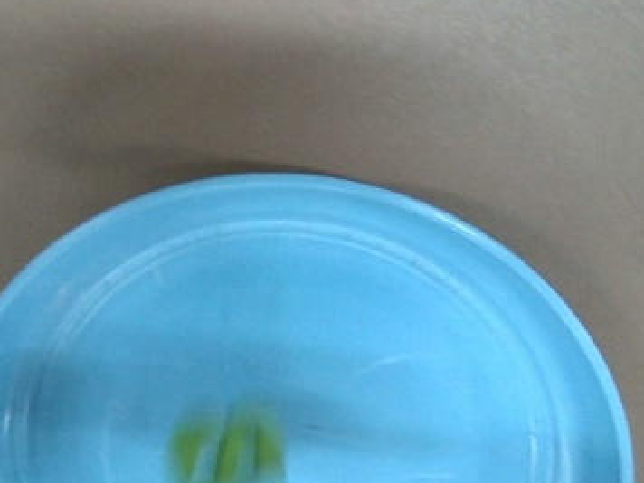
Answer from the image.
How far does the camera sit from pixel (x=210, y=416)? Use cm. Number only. 21.1
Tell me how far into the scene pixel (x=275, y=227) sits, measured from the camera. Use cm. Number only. 19.1
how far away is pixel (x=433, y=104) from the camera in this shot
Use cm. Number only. 19.1
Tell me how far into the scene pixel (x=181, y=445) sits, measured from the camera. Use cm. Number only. 21.4
